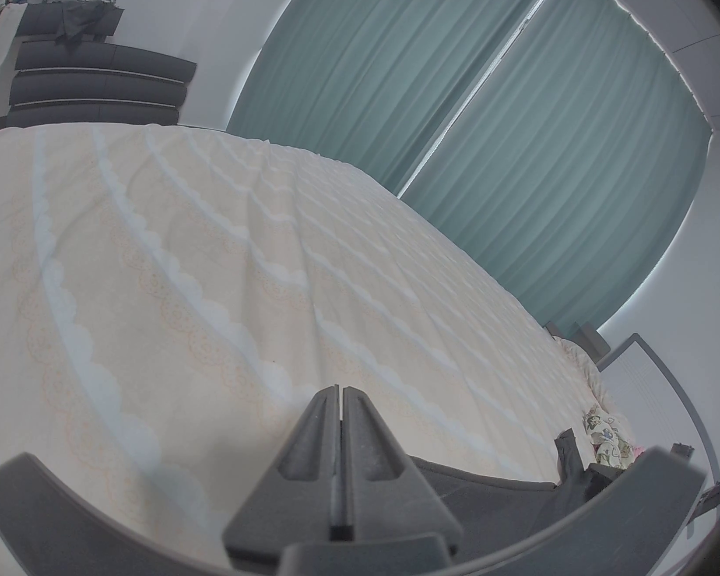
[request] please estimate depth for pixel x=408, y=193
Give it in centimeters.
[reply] 134.8 centimeters
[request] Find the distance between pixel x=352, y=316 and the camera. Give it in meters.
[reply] 0.208 meters
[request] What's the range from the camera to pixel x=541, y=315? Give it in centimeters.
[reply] 140.2 centimeters
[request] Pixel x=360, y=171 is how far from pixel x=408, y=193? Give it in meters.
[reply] 0.454 meters
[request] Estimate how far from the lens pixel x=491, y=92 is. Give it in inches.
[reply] 37.1 inches
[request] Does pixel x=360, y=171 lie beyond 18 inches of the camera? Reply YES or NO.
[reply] YES
